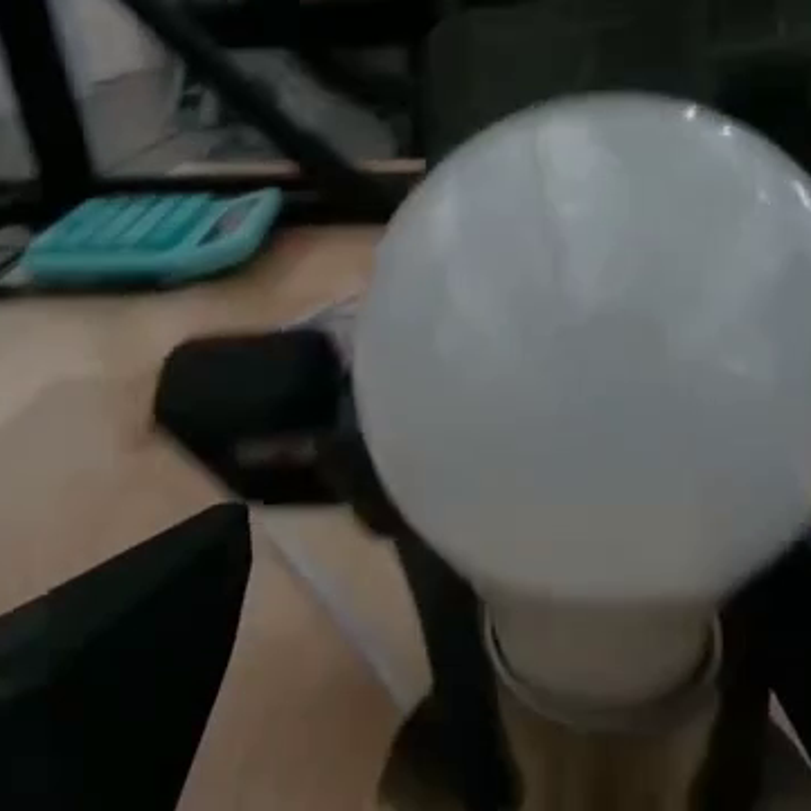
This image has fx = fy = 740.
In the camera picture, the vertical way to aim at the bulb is up.
